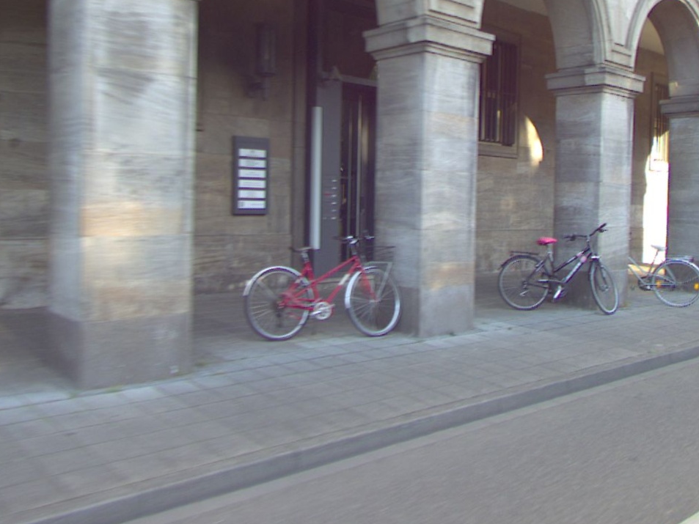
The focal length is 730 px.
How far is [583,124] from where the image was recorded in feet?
33.4

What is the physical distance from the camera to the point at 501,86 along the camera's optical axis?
559 inches

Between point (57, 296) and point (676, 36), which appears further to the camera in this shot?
point (676, 36)

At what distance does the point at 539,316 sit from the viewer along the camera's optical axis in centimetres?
908

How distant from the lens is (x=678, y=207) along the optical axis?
1294 centimetres

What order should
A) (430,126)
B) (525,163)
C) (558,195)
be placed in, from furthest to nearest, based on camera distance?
(525,163) → (558,195) → (430,126)

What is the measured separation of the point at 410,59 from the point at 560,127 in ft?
12.1

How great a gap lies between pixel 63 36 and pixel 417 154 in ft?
12.2

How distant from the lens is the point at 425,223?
25.1 ft

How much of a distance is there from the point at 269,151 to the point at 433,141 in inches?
131

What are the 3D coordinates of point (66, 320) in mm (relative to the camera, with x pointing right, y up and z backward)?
(-2121, -419, -5410)

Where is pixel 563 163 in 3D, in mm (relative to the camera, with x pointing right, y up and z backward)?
(3048, 1361, -10427)

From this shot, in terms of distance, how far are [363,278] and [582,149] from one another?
4.39m

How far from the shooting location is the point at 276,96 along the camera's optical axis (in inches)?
410

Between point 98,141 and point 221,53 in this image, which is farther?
point 221,53

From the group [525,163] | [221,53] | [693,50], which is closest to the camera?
[221,53]

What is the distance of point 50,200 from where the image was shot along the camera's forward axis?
220 inches

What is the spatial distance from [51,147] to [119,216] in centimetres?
84

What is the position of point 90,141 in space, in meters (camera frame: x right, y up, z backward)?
(-1.86, 0.84, -5.12)

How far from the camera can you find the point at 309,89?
1080cm

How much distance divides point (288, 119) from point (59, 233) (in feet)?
18.4

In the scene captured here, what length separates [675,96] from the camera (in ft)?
41.8

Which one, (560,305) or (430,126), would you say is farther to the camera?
(560,305)
